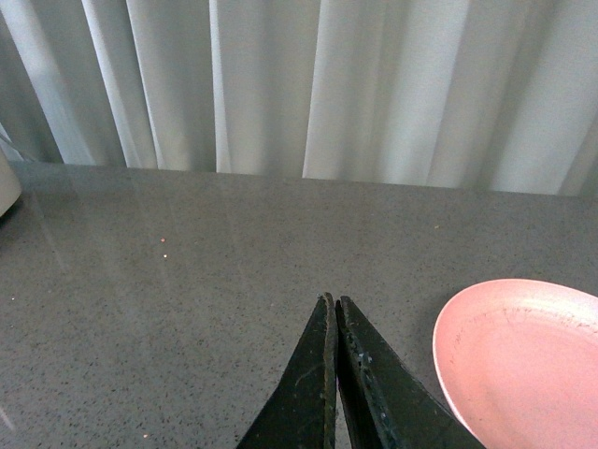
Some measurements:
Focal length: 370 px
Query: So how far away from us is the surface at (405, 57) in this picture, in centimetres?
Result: 53.1 centimetres.
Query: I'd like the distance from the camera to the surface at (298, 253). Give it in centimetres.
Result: 47.9 centimetres.
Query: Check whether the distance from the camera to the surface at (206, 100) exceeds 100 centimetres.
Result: No.
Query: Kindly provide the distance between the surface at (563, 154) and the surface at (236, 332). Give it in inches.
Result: 21.4 inches.
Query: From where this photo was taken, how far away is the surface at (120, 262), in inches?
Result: 18.4 inches.
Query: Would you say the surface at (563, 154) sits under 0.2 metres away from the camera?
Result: No.
